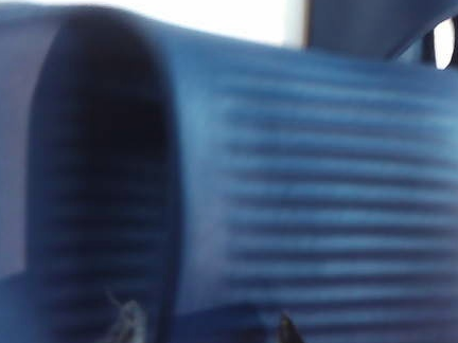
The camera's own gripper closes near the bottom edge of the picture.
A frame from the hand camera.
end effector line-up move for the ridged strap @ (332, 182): right: 2.7 centimeters / up: 1.7 centimeters
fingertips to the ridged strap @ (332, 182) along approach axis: 2.8 centimeters
